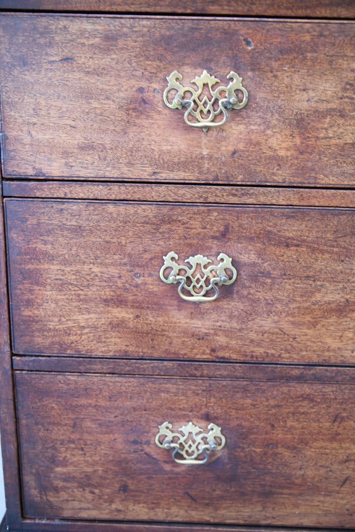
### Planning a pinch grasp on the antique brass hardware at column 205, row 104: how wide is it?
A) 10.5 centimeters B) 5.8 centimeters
A

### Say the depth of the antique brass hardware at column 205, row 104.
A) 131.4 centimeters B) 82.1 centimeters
B

